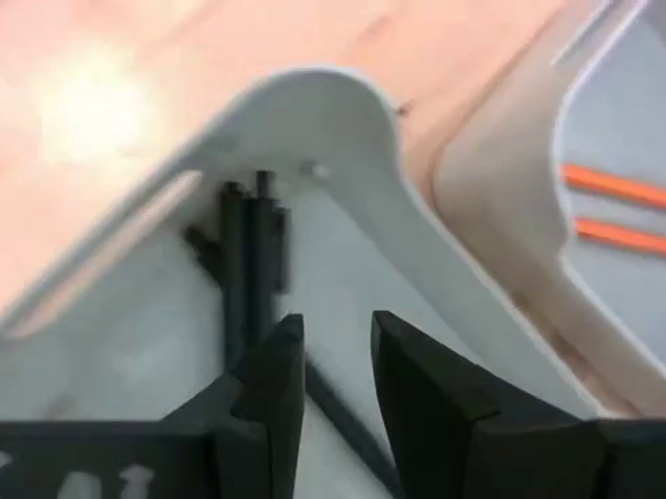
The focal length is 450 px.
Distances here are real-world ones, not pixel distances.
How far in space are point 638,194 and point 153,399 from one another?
22.4 centimetres

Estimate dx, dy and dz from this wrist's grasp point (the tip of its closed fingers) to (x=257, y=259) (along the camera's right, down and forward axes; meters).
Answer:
(-0.028, -0.017, 0.051)

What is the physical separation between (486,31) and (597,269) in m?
0.115

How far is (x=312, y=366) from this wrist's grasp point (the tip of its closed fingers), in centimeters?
7.5

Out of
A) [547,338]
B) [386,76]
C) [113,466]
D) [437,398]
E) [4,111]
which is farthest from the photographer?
[547,338]

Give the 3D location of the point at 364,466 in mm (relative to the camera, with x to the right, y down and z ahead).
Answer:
(13, 91, 189)

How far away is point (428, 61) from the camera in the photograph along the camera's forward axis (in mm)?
186

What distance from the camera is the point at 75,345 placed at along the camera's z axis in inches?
6.29

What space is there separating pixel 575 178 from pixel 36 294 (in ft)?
0.729

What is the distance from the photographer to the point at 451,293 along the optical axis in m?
0.189

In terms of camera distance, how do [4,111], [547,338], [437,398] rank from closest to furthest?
[437,398] < [4,111] < [547,338]

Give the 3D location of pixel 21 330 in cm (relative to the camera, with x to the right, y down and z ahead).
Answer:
(-11.5, 3.0, 15.5)

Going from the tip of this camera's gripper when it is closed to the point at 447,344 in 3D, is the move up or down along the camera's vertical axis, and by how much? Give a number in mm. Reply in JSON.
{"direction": "down", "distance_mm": 20}

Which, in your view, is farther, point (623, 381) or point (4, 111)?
point (623, 381)

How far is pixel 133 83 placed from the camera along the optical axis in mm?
160

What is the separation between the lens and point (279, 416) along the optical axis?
0.063 meters

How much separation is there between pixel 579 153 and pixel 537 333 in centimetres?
8.0

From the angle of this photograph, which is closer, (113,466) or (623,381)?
(113,466)

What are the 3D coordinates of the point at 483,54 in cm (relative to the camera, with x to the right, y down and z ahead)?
(6.2, -8.1, 19.2)

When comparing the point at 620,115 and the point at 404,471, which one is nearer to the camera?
the point at 404,471

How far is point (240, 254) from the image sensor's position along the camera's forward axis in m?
0.159

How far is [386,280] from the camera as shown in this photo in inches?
7.38

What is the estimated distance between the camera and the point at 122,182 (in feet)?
0.527

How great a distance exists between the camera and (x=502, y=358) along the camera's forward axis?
199 millimetres

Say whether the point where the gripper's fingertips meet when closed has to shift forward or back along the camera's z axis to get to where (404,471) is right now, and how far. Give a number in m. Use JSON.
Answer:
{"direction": "back", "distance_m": 0.025}

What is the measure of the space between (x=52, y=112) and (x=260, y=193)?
8.0 centimetres

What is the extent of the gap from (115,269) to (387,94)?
12.6 centimetres
